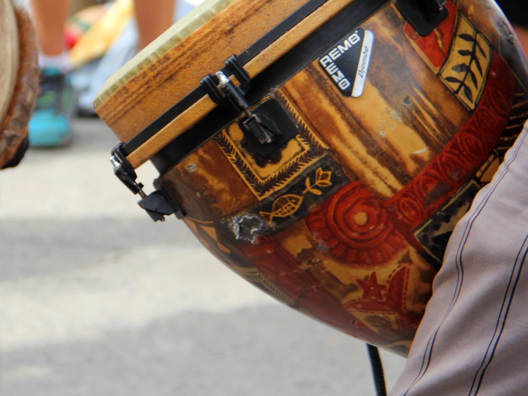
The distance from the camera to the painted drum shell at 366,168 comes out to 46.0 inches.
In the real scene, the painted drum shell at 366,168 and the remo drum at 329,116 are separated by 2.1 inches, point to point.
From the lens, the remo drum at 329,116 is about 45.9 inches away.
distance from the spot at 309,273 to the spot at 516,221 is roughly 7.1 inches
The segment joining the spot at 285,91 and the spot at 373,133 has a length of 3.1 inches.
